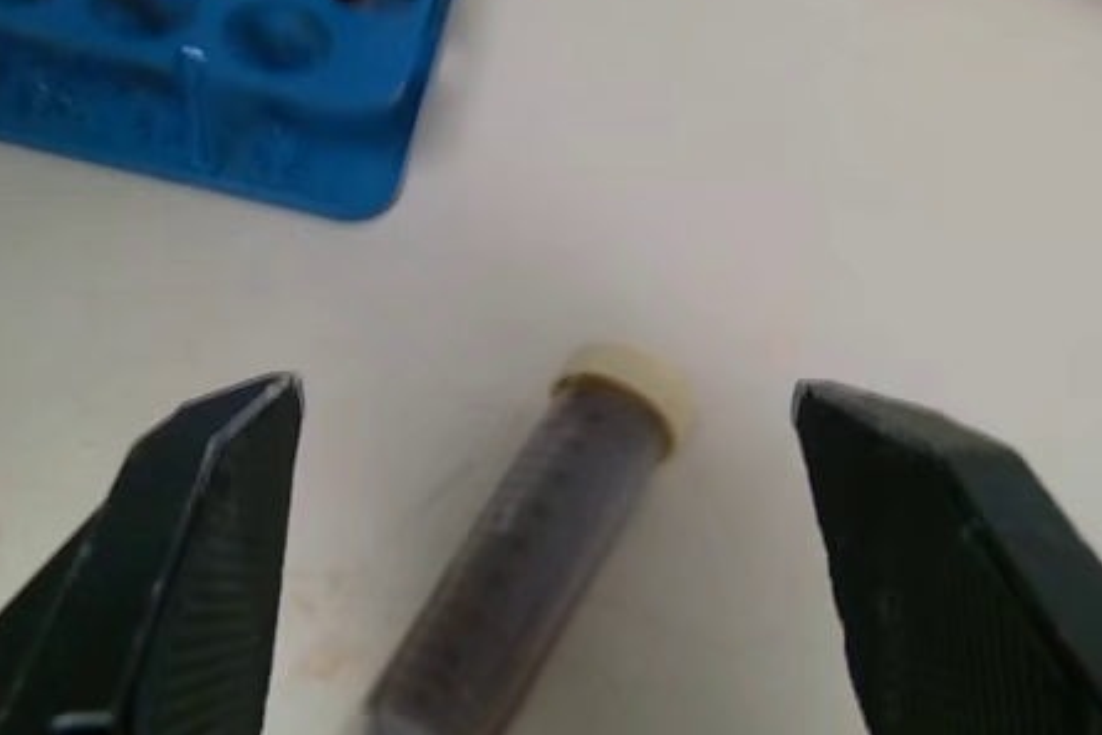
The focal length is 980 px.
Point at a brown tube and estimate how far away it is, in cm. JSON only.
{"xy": [518, 580], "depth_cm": 19.9}
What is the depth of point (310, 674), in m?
0.20
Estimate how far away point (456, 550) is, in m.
0.22
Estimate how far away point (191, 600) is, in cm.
6.7
